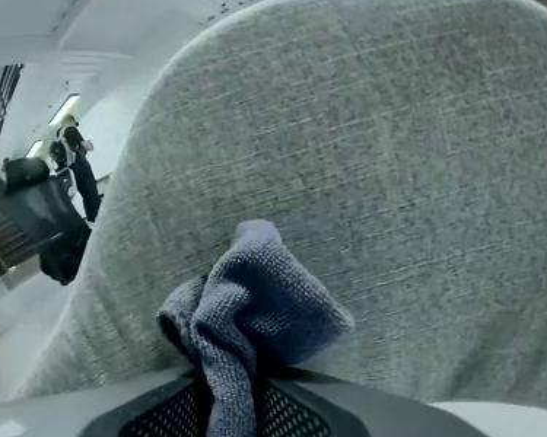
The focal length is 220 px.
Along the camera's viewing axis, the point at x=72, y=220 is 1.10 m out.
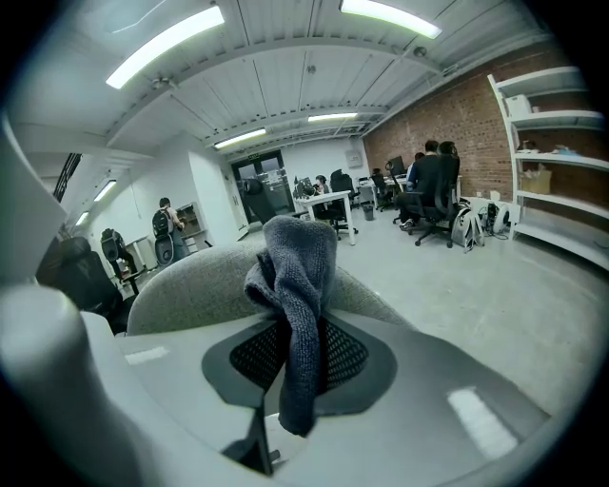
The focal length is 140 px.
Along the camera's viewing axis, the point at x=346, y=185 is 2.27 m out.
